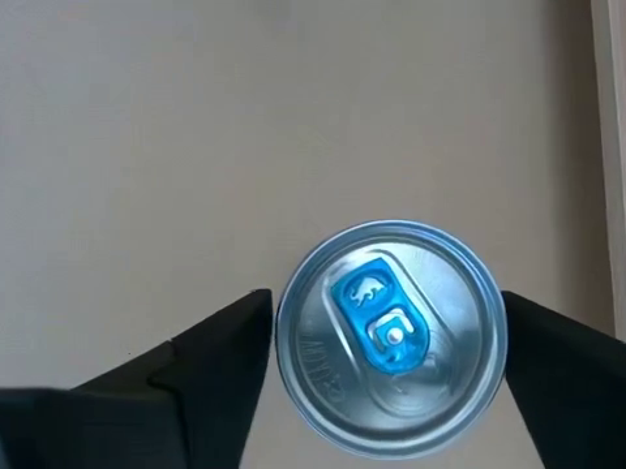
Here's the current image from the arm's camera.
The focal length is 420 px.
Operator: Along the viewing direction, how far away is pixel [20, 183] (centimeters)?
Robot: 22.9 centimeters.
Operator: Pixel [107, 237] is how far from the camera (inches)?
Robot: 9.0 inches.
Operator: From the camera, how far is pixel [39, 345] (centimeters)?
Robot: 22.0 centimeters.
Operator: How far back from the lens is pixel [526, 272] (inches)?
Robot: 9.1 inches.
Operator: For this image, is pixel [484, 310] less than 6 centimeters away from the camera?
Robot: No.
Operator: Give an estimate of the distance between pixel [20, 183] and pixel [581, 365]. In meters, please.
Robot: 0.259 meters.
